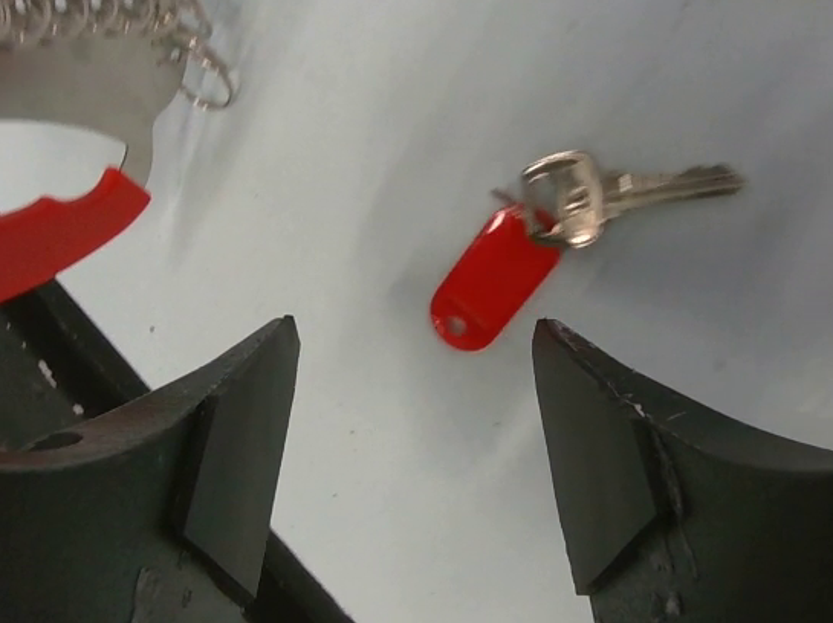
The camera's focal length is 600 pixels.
estimated width of the red tag at (502, 267):
2.1 cm.
the red-tagged key at (17, 251) distance from viewpoint:
17.0 cm.
lens-to-red tag at (502, 267) distance:
16.5 cm.
